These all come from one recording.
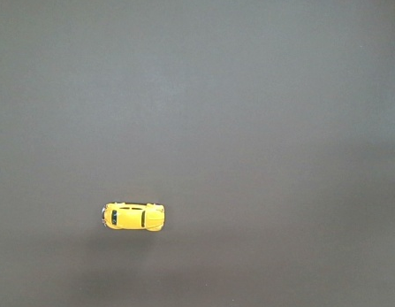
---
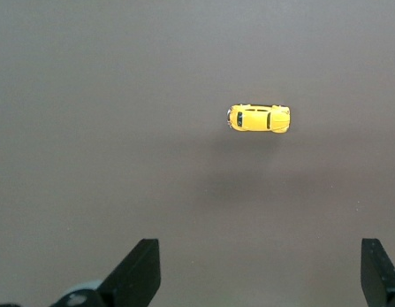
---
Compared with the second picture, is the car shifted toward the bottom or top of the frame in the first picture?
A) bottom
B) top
A)

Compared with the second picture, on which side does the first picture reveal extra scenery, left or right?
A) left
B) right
B)

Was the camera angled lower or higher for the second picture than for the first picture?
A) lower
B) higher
A)

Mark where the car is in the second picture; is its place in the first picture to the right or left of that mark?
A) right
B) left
B)

